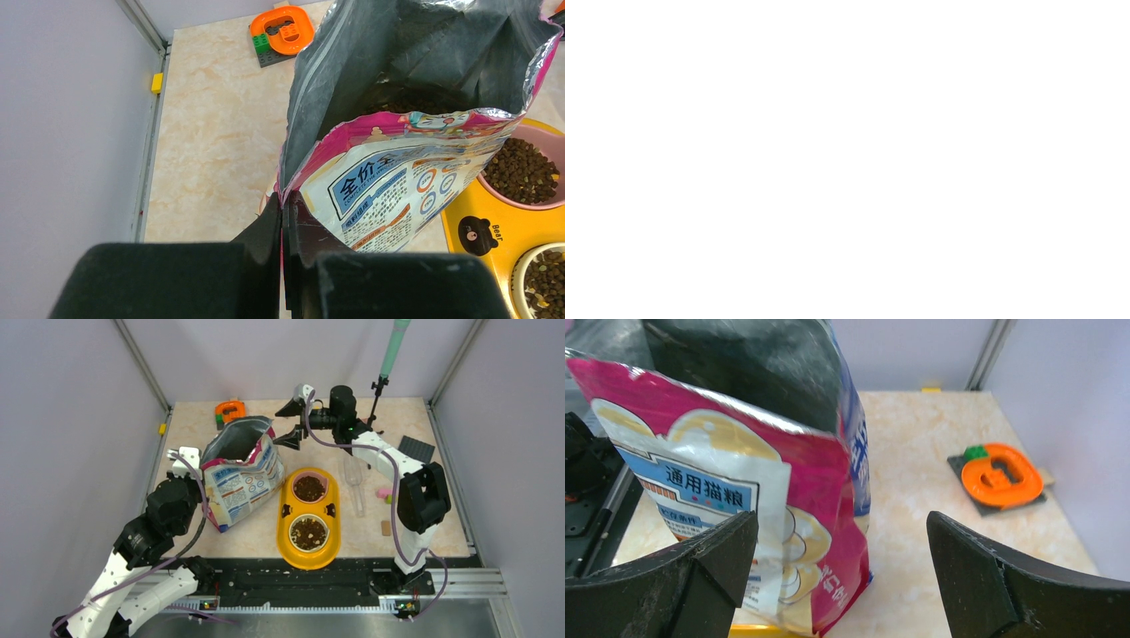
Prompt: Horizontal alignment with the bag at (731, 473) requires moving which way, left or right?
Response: left

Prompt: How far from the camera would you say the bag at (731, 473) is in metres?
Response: 0.153

